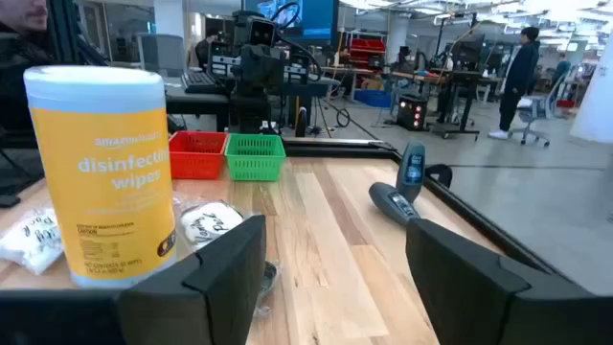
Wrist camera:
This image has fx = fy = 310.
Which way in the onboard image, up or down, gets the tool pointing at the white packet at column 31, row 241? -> down
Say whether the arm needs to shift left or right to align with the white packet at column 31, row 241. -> left
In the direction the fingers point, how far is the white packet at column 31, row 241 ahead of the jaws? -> 19.2 cm
